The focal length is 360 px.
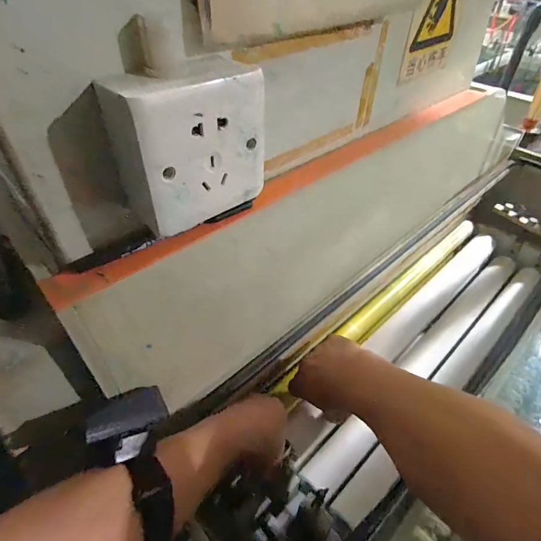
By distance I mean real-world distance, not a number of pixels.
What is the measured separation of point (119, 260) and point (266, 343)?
0.23 meters

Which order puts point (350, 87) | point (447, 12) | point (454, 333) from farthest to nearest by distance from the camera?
point (454, 333) → point (447, 12) → point (350, 87)

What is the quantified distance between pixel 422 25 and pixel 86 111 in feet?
1.18

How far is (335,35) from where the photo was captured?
0.29 meters

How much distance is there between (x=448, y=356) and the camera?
65.0 centimetres

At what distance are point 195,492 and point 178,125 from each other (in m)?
0.26

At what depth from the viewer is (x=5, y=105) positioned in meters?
0.17

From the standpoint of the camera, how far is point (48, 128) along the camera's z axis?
185 mm

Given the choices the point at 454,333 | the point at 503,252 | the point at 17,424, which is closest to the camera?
the point at 17,424

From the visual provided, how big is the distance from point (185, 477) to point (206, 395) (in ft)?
0.40

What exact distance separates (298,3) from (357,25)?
0.10m

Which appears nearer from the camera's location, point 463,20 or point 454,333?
point 463,20

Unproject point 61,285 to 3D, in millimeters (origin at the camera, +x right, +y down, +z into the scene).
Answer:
(-129, 9, 225)

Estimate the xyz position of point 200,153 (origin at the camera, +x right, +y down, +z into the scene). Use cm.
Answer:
(-4.1, -6.9, 20.7)

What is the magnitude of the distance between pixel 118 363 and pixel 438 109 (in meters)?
0.48

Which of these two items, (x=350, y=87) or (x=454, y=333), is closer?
(x=350, y=87)

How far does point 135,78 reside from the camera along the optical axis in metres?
0.20

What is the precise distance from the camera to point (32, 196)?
0.657 ft

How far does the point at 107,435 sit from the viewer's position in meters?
0.26

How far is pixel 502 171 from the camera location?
778mm

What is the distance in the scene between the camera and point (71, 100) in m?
0.18

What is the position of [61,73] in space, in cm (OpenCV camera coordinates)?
(-10.4, -9.8, 17.5)

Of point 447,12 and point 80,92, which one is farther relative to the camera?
point 447,12
